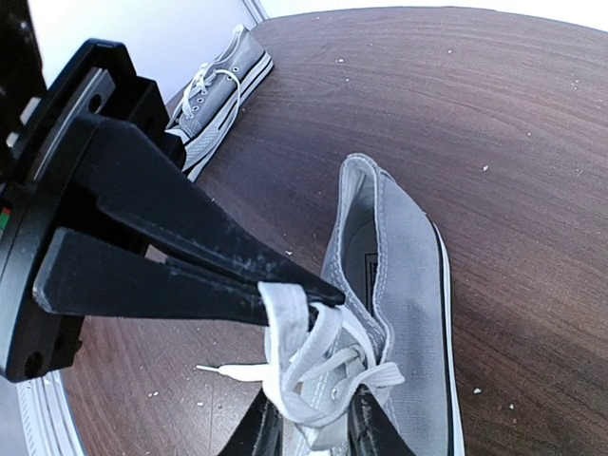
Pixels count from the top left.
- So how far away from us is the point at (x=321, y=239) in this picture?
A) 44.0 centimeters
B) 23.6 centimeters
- B)
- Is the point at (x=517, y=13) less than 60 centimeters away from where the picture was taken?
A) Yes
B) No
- A)
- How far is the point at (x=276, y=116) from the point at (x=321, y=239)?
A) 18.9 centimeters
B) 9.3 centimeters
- A)
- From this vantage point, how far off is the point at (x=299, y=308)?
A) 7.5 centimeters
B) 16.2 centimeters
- A)
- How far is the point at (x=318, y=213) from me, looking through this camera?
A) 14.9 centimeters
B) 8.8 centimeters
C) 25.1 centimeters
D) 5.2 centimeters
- C)
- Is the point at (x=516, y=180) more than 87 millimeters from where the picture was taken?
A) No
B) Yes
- B)
